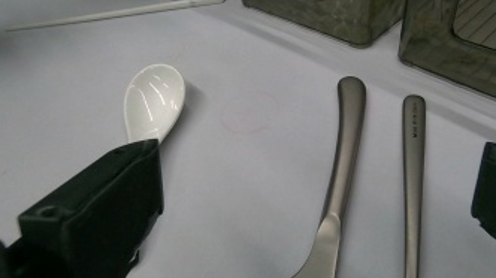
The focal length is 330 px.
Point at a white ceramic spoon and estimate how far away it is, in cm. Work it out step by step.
Location: (153, 96)
Edge pixels: (124, 103), (183, 103)
Size in pixels = 183 - 124 = 59 px
Actual size ≈ 4.1 cm
Depth = focal length × actual size / size in pixels = 330 × 4.1 / 59 = 22.9 cm
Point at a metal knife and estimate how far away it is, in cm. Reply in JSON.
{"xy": [344, 142], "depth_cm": 18.2}
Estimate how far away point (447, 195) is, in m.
0.16
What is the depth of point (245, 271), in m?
0.14
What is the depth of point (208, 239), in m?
0.16
